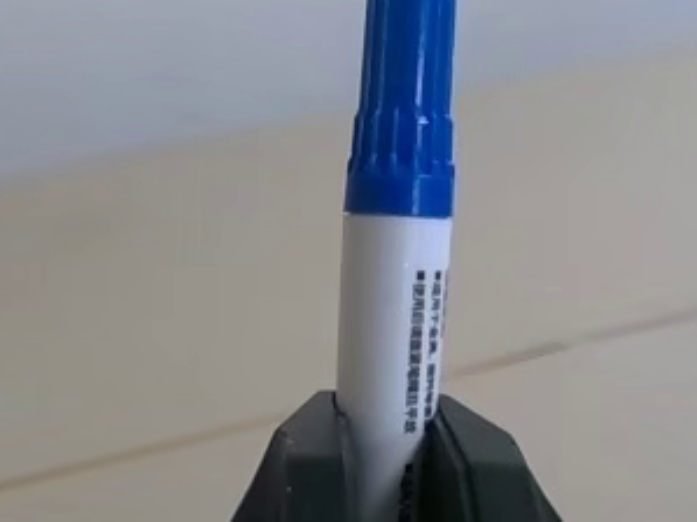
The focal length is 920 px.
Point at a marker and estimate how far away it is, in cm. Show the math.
Pixel: (402, 175)
Endpoints: (338, 371), (438, 377)
Span in pixels = sqrt((438 - 338)**2 + (377 - 371)**2) = 100 px
Actual span ~ 1.3 cm
Distance from the camera = focal length * actual span / span in pixels = 920 * 1.3 / 100 = 12.0 cm
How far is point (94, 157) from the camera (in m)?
0.998
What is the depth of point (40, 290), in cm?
70.4
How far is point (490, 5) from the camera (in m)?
1.044
